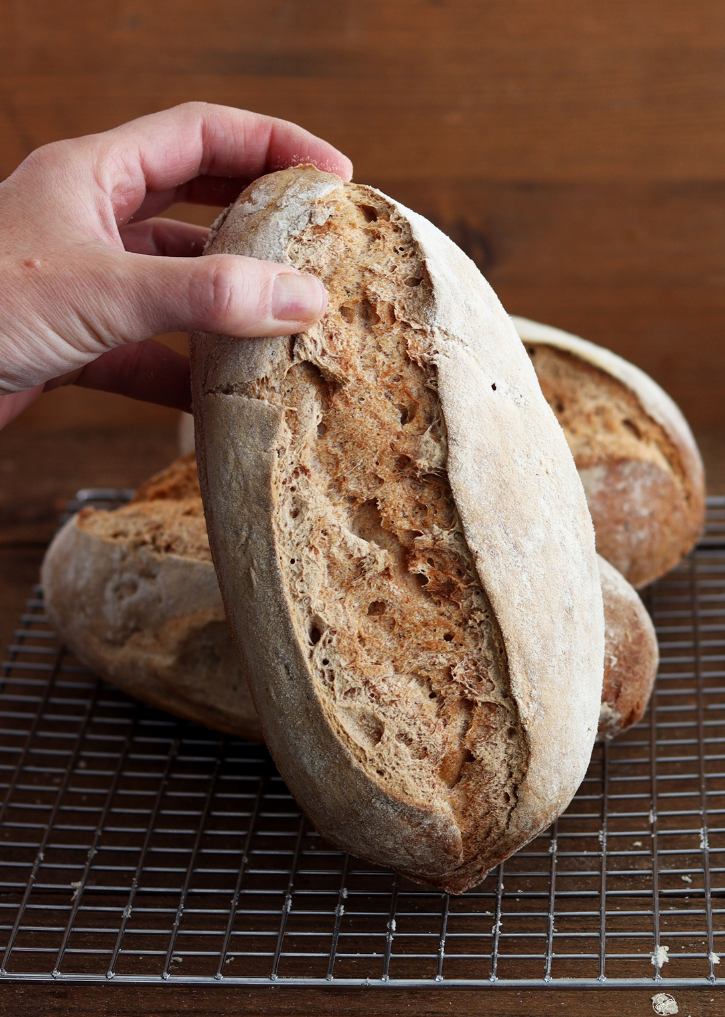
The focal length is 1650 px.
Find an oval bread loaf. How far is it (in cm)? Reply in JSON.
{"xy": [400, 538], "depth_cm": 47.7}
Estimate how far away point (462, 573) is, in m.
0.472
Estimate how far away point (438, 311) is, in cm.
48.0
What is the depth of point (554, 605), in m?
0.479
